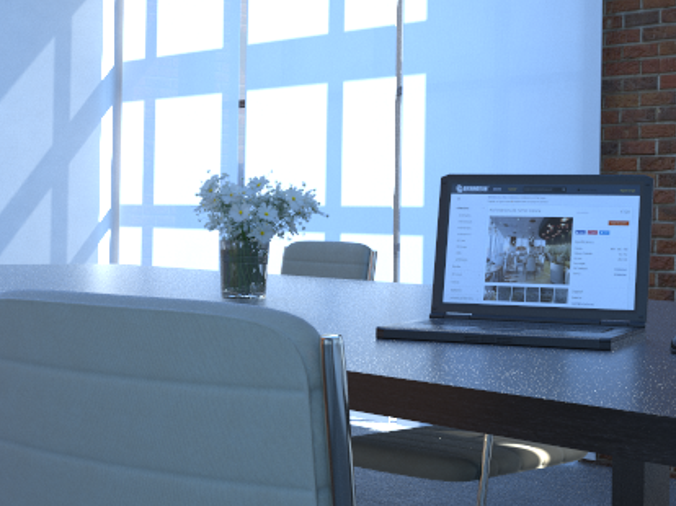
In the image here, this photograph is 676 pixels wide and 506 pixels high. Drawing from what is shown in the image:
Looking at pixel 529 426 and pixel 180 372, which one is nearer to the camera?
pixel 180 372

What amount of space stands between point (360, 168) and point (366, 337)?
4.71 m

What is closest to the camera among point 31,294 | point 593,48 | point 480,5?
point 31,294

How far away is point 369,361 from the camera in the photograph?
1996mm

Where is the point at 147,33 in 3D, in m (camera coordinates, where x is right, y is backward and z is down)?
(-1.13, -8.57, -1.31)

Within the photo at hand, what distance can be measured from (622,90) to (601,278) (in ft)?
11.7

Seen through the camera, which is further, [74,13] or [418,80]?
[74,13]

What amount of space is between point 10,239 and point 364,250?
4012mm

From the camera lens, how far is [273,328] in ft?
4.45

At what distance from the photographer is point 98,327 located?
1.48 metres

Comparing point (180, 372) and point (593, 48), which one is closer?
point (180, 372)

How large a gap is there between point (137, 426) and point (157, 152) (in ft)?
23.3

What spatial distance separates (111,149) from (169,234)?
32.6 inches

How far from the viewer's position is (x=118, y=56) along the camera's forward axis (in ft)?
29.2

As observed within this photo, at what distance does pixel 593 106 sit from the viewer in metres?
5.94

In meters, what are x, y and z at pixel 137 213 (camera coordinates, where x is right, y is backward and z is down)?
(-1.19, -8.65, -0.24)

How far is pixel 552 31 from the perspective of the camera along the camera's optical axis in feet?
20.0

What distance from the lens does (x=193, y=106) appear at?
8198 mm

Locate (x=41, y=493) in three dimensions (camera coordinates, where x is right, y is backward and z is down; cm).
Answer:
(-32, -159, 26)

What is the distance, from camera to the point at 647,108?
582 centimetres

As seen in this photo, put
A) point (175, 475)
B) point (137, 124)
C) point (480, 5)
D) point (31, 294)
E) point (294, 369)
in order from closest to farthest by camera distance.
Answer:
point (294, 369)
point (175, 475)
point (31, 294)
point (480, 5)
point (137, 124)

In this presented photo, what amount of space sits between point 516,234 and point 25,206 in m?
6.32

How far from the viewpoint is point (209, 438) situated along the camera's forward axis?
4.64ft
